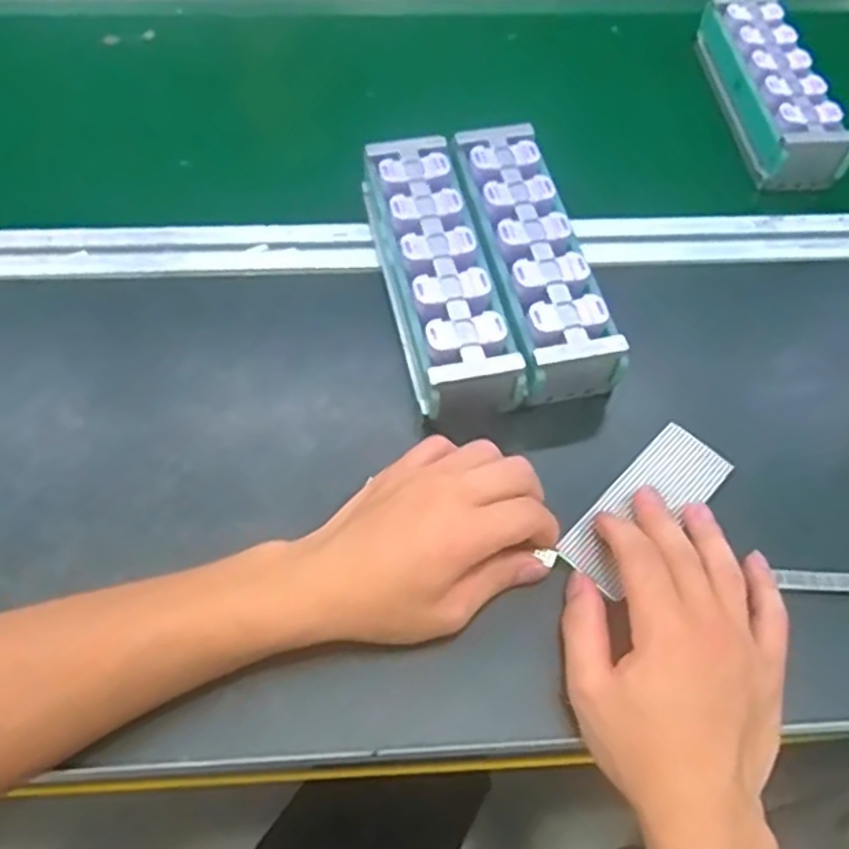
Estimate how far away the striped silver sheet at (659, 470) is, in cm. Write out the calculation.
Edges: (703, 442), (585, 575)
True size ≈ 9.5 cm
Size in pixels = √((703 - 585)² + (575 - 442)²) = 178 px
Focal length ≈ 780 px
Depth = focal length · true size / size in pixels = 780 · 9.5 / 178 = 41.6 cm
